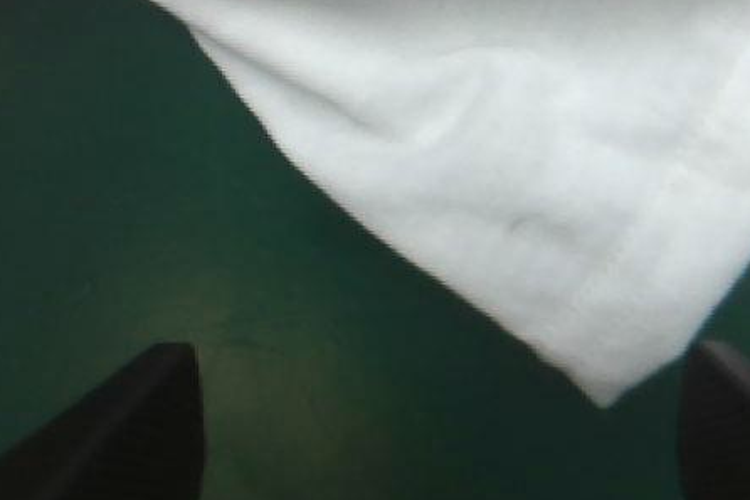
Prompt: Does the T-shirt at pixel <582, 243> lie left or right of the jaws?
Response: Right

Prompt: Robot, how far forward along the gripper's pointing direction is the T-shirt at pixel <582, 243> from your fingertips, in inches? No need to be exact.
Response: 1in

